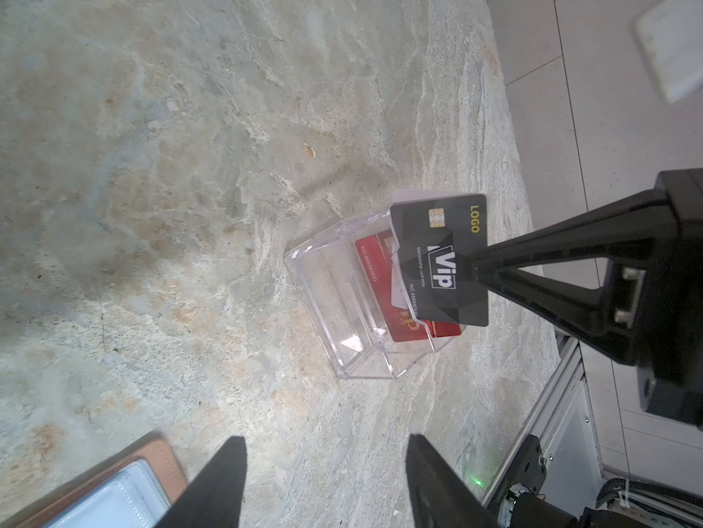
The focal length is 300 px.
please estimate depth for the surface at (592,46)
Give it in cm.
41.3 centimetres or so.
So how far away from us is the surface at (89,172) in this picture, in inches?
About 5.6 inches.
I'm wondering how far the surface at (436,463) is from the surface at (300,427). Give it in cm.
It's about 15.8 centimetres.
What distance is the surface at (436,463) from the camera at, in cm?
It's about 7.7 centimetres away.
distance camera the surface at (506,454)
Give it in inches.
Maybe 15.8 inches.
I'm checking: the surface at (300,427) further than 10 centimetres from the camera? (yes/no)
Yes
